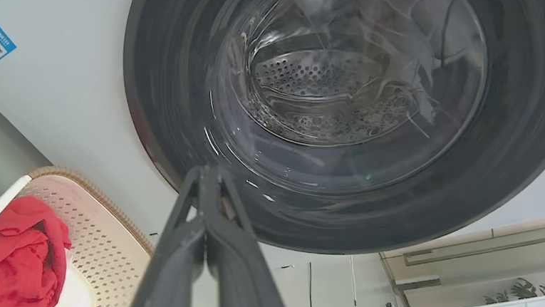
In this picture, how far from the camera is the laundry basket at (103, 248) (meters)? It's roughly 0.478 meters from the lens.
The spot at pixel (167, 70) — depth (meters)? The camera is 0.399 meters from the spot at pixel (167, 70).
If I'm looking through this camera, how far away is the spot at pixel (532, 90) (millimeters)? Roughly 382 millimeters from the viewpoint.
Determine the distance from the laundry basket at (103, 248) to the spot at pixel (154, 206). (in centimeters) About 10.1 centimeters apart.
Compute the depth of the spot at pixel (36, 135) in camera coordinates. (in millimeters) That's 479 millimeters.
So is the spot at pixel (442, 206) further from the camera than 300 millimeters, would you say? Yes.
